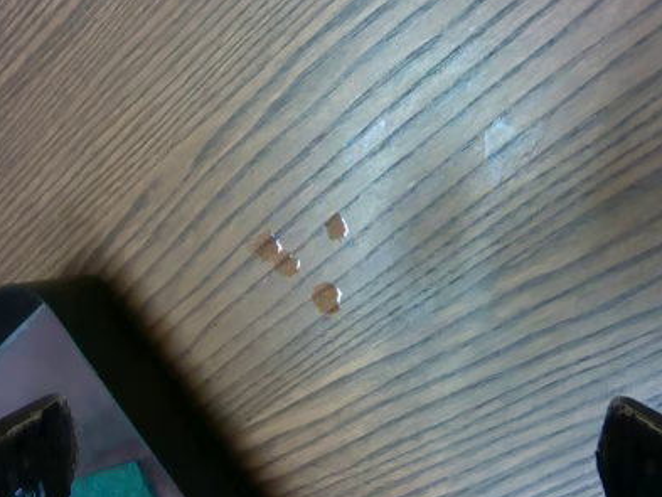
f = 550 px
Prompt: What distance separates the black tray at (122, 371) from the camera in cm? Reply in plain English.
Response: It's 25.0 centimetres away.

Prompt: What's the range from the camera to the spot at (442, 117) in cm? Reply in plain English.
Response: 20.6 centimetres.

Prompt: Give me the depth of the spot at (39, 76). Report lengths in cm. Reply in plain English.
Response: Roughly 26.2 centimetres.

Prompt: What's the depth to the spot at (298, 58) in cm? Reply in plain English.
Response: I'd say 21.9 centimetres.

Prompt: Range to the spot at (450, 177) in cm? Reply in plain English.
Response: 21.0 centimetres.

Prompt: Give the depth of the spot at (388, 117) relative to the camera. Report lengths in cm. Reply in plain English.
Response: Close to 21.2 centimetres.

